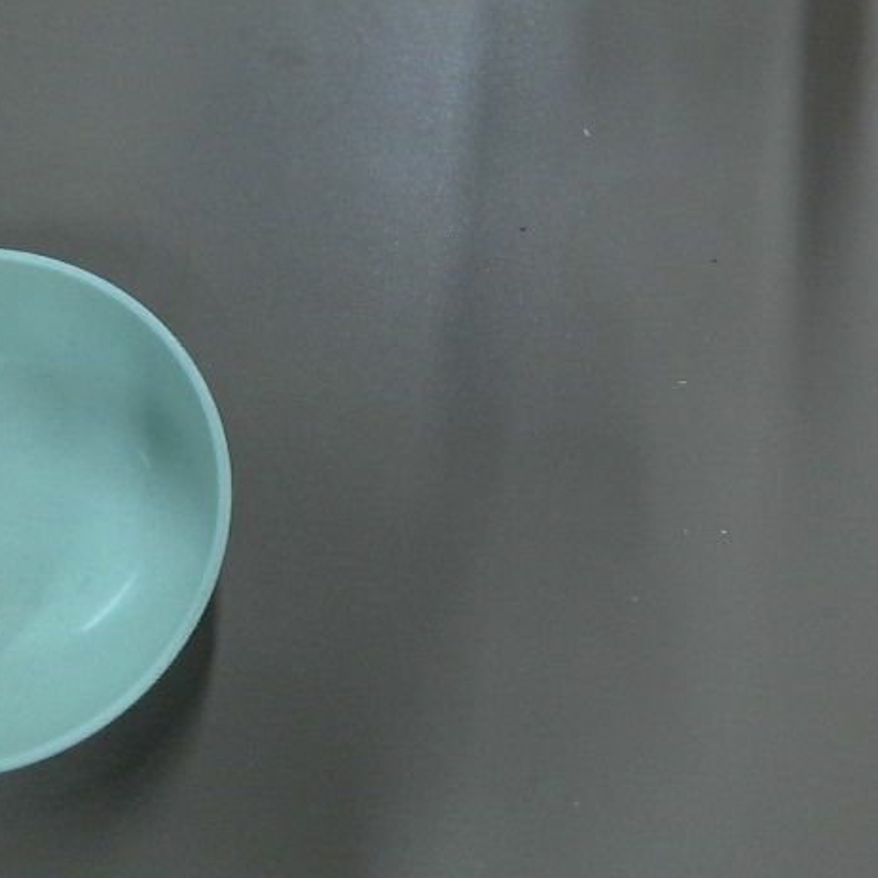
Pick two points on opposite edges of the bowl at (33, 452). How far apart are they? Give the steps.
True size ~ 13.0 cm
Edge pixels: (34, 256), (34, 761)
Apparent size = 761 - 256 = 505 px
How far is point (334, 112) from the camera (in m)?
0.310
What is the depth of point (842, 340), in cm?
31.3
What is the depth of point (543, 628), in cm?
28.8
